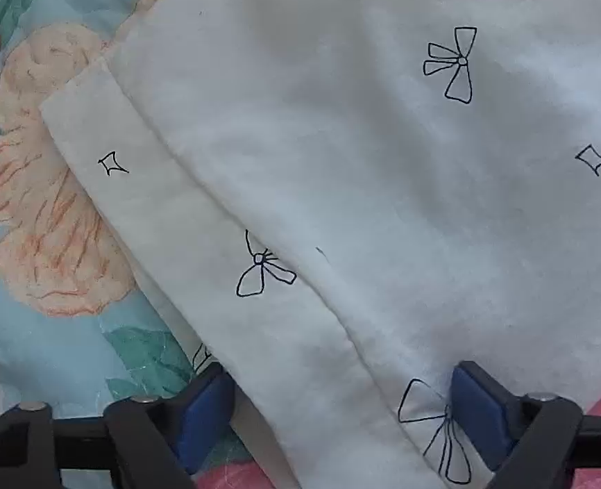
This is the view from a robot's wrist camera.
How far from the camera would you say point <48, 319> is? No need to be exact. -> Around 16 centimeters
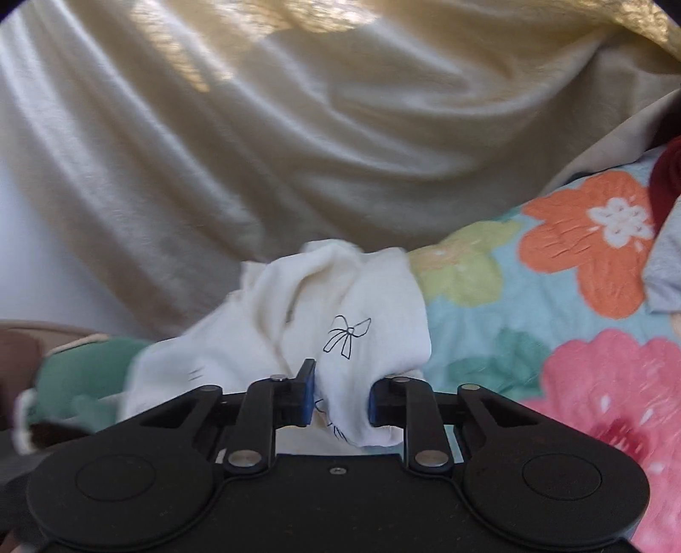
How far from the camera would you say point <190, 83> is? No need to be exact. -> Around 33 centimeters
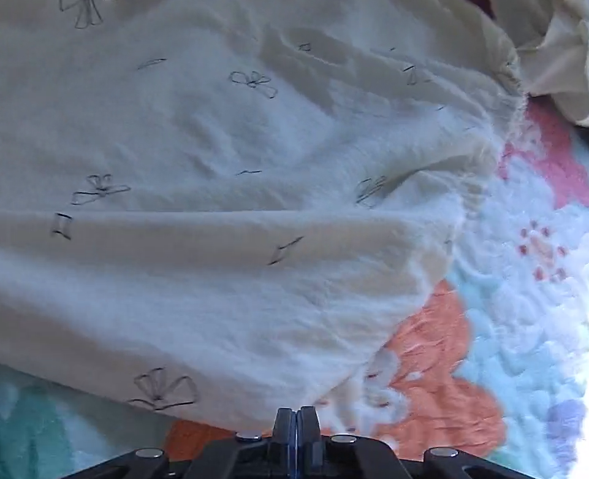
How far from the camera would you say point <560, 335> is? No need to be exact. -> Around 26 centimeters
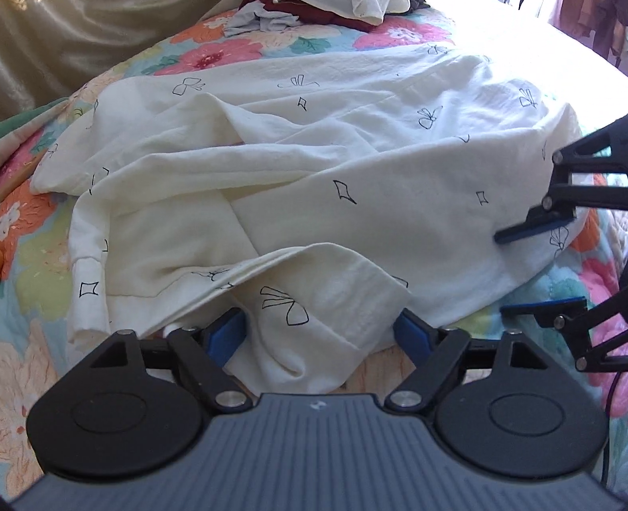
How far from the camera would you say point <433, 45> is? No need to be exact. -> Around 24 centimeters
